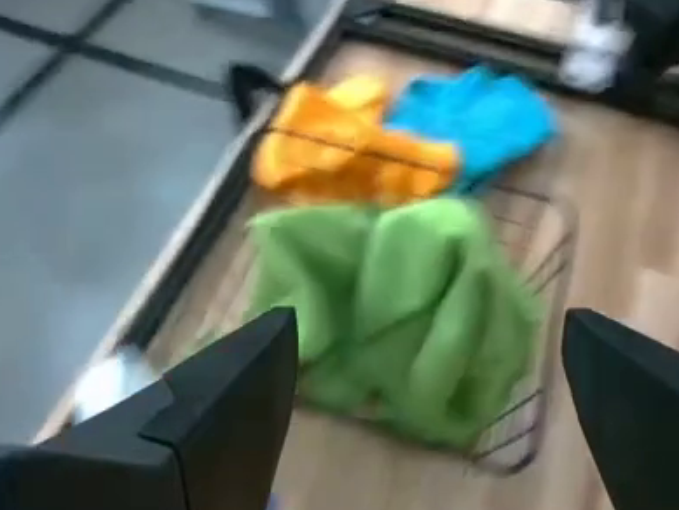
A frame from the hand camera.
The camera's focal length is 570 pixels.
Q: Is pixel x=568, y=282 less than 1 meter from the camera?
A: Yes
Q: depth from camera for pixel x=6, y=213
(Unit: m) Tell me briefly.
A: Its depth is about 1.674 meters.
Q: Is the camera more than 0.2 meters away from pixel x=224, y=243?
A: Yes
